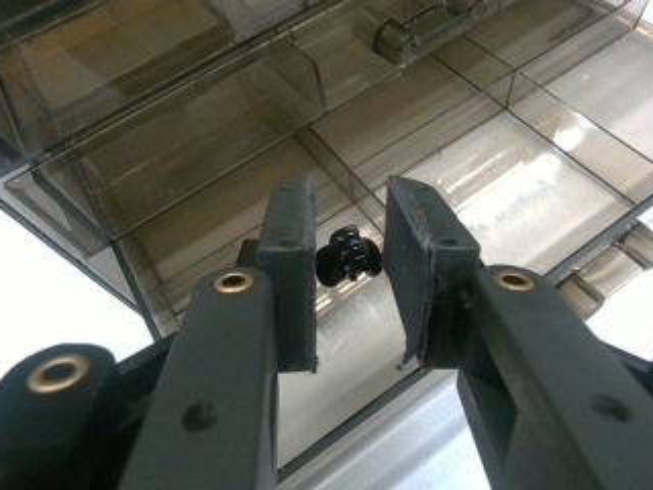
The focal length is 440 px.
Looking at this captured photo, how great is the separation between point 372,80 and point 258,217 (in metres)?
0.062

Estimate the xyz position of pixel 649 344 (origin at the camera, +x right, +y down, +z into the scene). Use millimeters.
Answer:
(90, 28, 123)

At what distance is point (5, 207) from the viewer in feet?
0.330

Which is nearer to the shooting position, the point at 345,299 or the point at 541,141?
the point at 345,299

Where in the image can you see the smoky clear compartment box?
(525, 174)

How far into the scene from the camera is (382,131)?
0.576 feet

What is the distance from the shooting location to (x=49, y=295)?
0.156 metres

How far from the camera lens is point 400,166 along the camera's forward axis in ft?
0.542

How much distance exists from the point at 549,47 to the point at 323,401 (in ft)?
0.565

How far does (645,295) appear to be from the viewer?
13.0 cm

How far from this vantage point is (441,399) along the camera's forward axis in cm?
12.2

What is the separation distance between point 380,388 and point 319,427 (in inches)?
0.79

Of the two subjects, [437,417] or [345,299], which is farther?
[345,299]

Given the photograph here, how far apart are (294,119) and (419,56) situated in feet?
0.136

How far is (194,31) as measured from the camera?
0.346 ft

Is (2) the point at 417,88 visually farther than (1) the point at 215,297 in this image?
Yes

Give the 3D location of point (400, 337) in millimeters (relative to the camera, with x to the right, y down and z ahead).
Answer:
(22, 28, 132)

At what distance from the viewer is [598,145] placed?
15.9 centimetres
